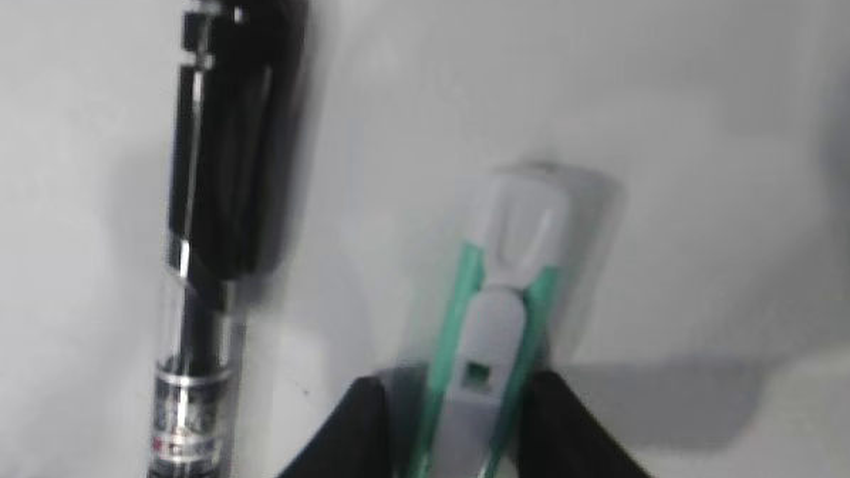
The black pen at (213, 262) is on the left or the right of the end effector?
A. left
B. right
A.

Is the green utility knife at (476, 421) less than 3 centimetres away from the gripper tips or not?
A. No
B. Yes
B.

